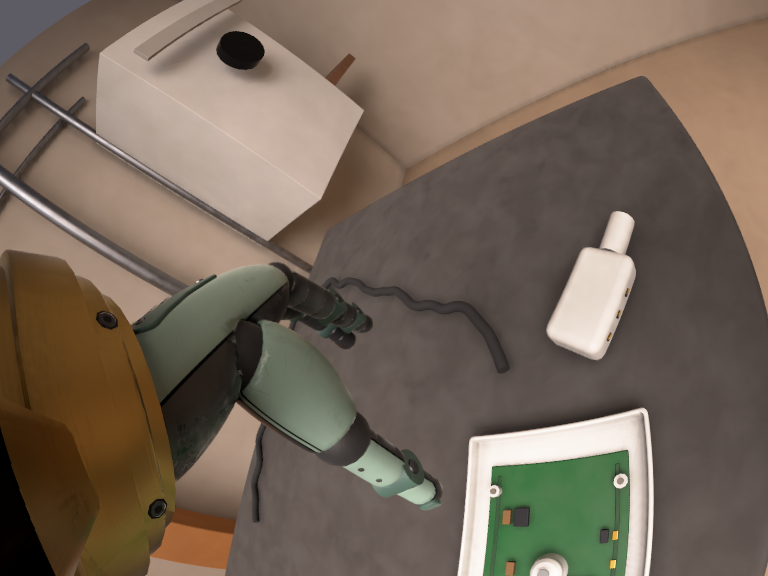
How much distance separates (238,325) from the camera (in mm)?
75

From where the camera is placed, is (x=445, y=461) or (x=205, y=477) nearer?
(x=445, y=461)

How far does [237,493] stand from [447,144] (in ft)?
7.96

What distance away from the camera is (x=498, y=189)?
45.7 centimetres

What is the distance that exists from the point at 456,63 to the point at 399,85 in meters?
0.40

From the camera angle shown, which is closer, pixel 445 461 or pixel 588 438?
pixel 588 438

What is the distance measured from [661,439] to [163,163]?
1.56 metres

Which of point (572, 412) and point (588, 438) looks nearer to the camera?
point (588, 438)

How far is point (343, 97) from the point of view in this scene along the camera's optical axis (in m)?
1.30

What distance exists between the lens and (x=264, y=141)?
986 mm

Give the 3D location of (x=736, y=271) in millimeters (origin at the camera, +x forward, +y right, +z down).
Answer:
(166, 310, -15)

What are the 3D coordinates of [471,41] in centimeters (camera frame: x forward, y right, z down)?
(141.3, 48.8, -137.4)

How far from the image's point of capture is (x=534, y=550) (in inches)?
7.55

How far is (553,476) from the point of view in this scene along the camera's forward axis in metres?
0.22

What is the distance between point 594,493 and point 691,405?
0.346 feet

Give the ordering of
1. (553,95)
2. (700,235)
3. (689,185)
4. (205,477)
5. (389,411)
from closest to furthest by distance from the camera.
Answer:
1. (700,235)
2. (689,185)
3. (389,411)
4. (205,477)
5. (553,95)

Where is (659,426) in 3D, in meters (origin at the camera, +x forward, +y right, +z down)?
(0.178, 0.220, 0.111)

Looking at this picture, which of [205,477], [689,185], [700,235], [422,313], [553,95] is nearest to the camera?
[700,235]

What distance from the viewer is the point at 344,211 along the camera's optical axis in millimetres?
1922

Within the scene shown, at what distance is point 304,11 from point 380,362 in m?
2.01

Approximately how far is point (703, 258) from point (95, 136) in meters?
1.81

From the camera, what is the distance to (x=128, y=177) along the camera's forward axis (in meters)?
1.08

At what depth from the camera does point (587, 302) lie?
249 mm
